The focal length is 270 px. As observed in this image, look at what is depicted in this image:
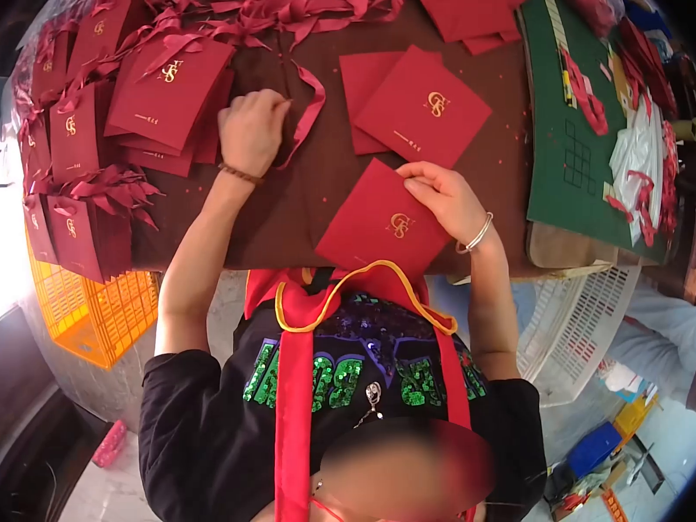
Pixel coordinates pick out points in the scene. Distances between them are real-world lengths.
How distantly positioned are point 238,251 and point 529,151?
48.6 cm

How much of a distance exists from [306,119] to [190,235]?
0.668 feet

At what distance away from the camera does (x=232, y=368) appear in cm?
19.4

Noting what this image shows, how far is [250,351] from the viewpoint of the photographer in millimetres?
201

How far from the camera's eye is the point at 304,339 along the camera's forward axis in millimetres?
199

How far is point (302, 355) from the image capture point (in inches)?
7.38

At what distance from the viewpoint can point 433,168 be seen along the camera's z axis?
10.44 inches

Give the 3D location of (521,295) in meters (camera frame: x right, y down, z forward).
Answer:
(0.514, 0.098, 0.668)

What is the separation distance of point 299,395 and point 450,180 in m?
0.241

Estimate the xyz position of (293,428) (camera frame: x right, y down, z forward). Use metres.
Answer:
(-0.035, 0.108, 0.146)

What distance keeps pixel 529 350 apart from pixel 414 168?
78.3cm

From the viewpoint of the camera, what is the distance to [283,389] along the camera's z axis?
167 mm

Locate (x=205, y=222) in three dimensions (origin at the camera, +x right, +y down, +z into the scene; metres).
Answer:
(-0.160, -0.044, 0.269)

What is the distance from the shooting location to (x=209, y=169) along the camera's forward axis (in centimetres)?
32.6

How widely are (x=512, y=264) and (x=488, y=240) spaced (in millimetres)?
200

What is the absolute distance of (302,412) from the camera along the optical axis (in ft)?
0.509

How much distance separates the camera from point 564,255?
14.72 inches

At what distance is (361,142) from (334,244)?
0.136 m
